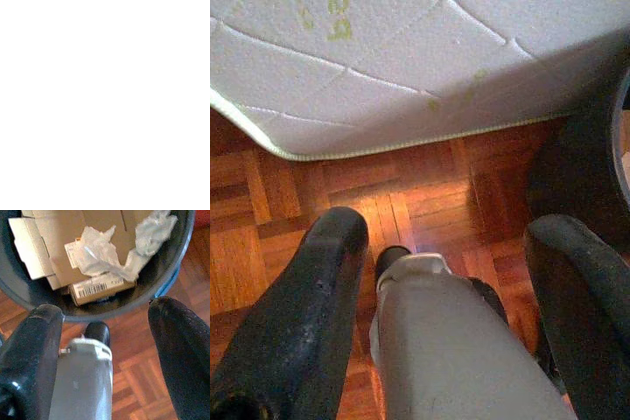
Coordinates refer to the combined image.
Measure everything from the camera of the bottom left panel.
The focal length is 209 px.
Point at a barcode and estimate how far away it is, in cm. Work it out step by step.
Pixel: (97, 287)
Endpoints: (79, 294), (106, 285)
Size in pixels = sqrt((106 - 79)^2 + (294 - 285)^2) = 28 px
True size ≈ 4.6 cm
Distance from the camera = focal length * true size / size in pixels = 209 * 4.6 / 28 = 34.3 cm
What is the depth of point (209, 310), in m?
0.560
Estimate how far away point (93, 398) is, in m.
0.145
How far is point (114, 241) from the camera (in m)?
0.331
